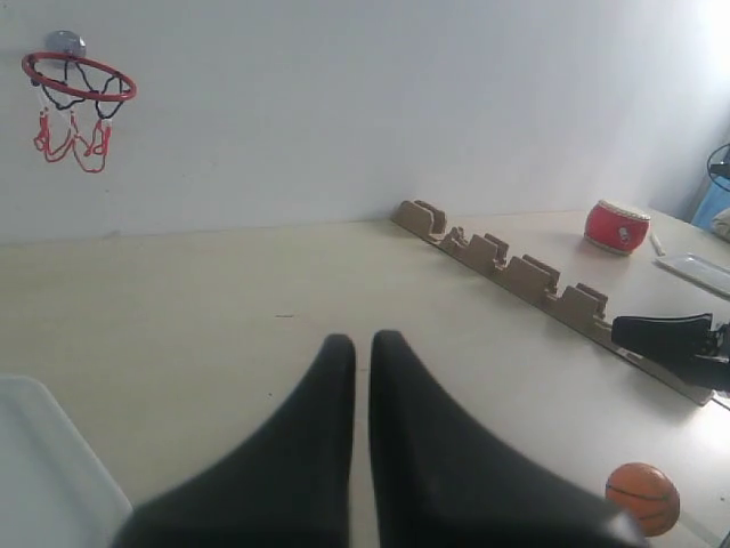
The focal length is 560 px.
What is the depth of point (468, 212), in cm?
128.2
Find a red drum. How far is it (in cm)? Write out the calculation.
Location: (617, 227)
Endpoints: (607, 249), (624, 206)
Size in pixels = sqrt((624 - 607)**2 + (249 - 206)**2) = 46 px
Actual size ~ 10.9 cm
Distance from the camera = focal length * actual size / size in pixels = 560 * 10.9 / 46 = 132.7 cm
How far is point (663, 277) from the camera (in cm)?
125.8
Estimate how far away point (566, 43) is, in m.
1.227
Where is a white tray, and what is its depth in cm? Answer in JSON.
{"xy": [62, 501], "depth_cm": 37.7}
